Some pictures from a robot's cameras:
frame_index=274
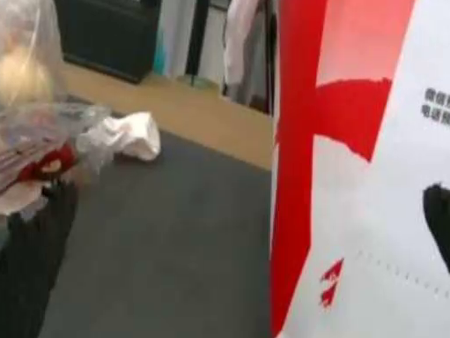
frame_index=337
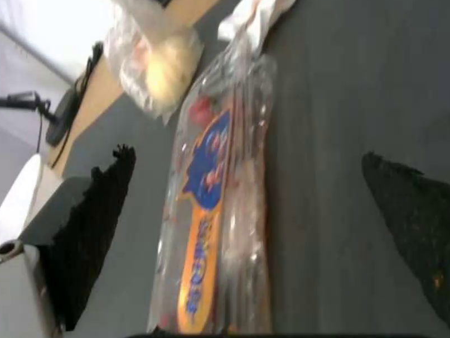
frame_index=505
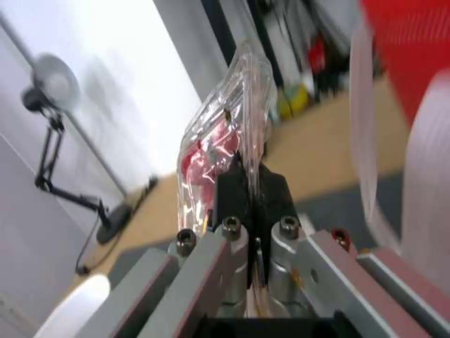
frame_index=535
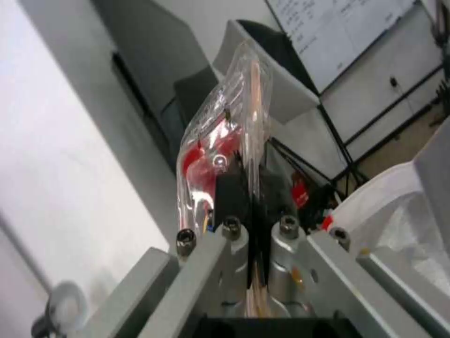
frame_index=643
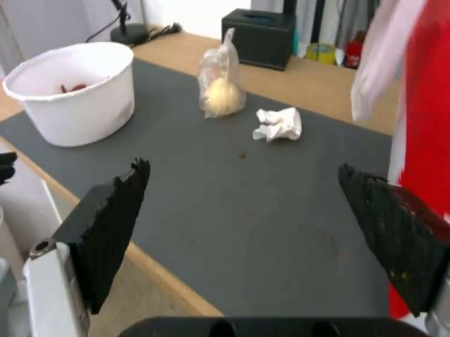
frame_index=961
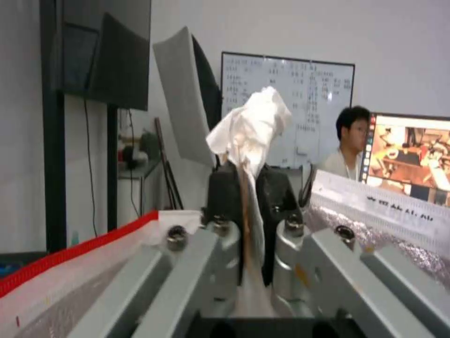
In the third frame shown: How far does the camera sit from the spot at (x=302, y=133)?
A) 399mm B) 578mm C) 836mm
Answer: B
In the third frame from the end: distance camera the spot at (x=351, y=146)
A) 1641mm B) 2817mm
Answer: B
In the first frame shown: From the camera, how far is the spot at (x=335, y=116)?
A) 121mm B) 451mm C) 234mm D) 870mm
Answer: C
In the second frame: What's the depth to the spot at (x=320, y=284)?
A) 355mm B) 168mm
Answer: B
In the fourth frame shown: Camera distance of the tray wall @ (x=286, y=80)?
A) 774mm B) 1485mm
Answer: B
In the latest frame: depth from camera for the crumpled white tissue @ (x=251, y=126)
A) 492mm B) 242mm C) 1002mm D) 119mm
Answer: D
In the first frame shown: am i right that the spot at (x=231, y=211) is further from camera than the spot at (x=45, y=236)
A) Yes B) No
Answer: A
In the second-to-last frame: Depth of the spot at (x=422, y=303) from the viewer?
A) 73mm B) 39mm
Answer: A
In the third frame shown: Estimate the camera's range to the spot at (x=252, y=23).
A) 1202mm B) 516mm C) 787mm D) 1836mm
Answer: A
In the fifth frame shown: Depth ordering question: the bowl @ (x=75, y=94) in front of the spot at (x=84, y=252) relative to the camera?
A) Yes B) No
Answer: B
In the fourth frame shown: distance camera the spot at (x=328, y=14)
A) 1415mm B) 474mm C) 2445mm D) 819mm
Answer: C
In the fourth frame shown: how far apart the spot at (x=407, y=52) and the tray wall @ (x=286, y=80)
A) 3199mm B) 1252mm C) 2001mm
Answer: C
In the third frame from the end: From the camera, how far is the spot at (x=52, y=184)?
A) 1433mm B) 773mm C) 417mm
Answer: B
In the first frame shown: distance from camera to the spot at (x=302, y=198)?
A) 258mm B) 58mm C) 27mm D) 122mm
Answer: A
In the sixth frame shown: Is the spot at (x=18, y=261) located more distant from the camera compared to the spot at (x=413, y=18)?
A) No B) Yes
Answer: A
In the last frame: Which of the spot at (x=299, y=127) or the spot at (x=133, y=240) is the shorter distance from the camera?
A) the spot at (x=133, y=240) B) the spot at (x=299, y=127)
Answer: A
